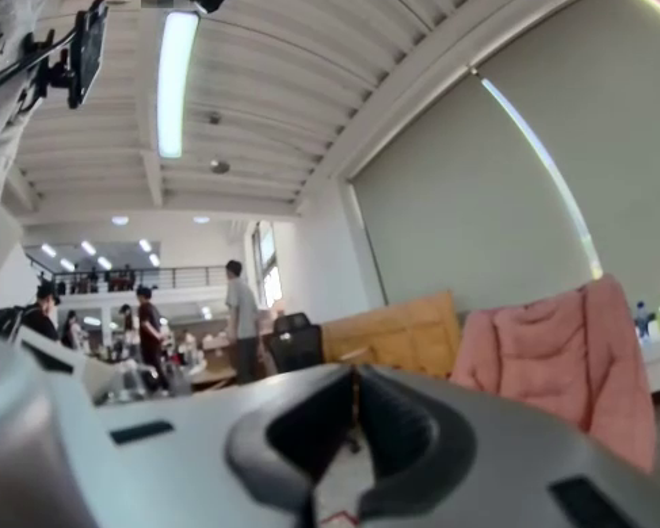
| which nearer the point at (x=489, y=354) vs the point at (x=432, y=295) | the point at (x=489, y=354) |
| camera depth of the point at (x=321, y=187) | 2.53 meters |
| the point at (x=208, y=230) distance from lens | 6.57 meters |
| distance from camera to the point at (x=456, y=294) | 1.36 meters |
